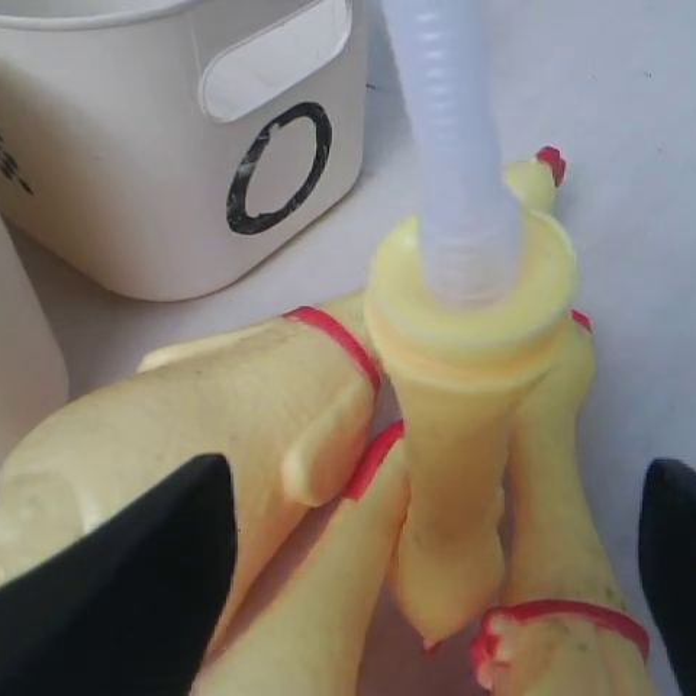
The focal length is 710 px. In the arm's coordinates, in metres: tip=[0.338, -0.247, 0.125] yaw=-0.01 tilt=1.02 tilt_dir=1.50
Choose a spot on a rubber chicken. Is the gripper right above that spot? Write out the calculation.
Rubber chicken: pixel (561, 637)
Spot straight below the gripper: (394, 686)
Error right in the picture ≈ 0.038 m
Error up in the picture ≈ -0.002 m
Picture right, in the arm's axes = (cos(yaw), sin(yaw)) = (cos(-0.01), sin(-0.01)) = (1.000, -0.010)
Picture up, in the arm's axes = (-sin(yaw), cos(yaw)) = (0.010, 1.000)
Move = error right · picture right + error up · picture up = 0.038 · (1.000, -0.010) + (-0.002) · (0.010, 1.000) = (0.038, -0.002) m
New position = tip + move = (0.338, -0.247) + (0.038, -0.002) = (0.376, -0.249) m
Length of the move = √(0.038² + (-0.002)²) = 0.038 m
Lined up (within 0.02 m)? 0.038 ≥ 0.02, so no
